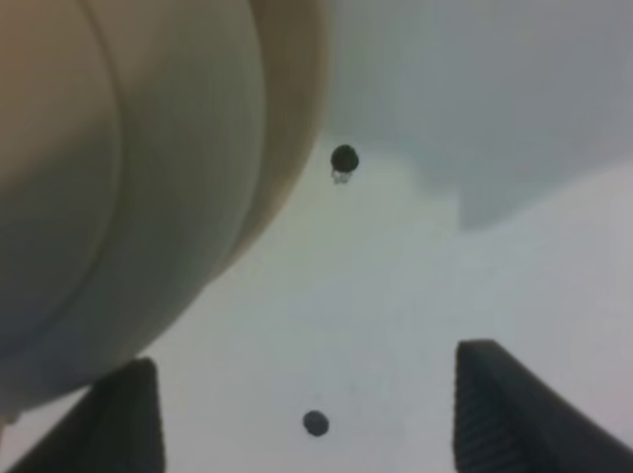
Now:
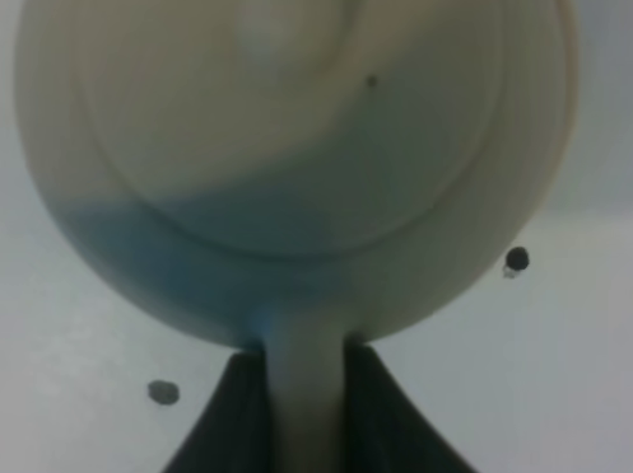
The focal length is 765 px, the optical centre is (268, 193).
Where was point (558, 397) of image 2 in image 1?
[434, 302]
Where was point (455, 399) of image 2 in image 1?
[322, 336]
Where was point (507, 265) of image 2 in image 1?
[335, 169]
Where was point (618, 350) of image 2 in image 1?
[486, 233]
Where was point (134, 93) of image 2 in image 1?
out of view
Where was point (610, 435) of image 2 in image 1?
[503, 328]
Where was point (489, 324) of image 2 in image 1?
[335, 245]
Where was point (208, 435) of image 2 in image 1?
on the gripper
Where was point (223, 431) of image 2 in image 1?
on the gripper
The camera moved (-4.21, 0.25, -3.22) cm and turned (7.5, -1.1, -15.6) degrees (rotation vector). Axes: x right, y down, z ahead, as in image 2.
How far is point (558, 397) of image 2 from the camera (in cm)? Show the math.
In image 1: (434, 302)
Lens distortion: small
Without the rotation = (434, 302) rotated by (-7.5, 1.1, 15.6) degrees = (404, 451)
Shift in x = 404 − 558 = -154 px
Pixels from centre = 404 − 268 = 136 px
Depth = (focal length × move right − pixels from centre × move ahead) / shift = (765 × (-4.21) − 136 × (-3.22)) / (-154) = (-3220.65 − (-437.92)) / (-154) = -2782.73 / (-154) = 18.1 cm
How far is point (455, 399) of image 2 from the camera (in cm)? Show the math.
In image 1: (322, 336)
Lens distortion: small
Without the rotation = (322, 336) rotated by (-7.5, 1.1, 15.6) degrees = (283, 454)
Shift in x = 283 − 455 = -172 px
Pixels from centre = 283 − 268 = 15 px
Depth = (focal length × move right − pixels from centre × move ahead) / shift = (765 × (-4.21) − 15 × (-3.22)) / (-172) = (-3220.65 − (-48.3)) / (-172) = -3172.35 / (-172) = 18.4 cm
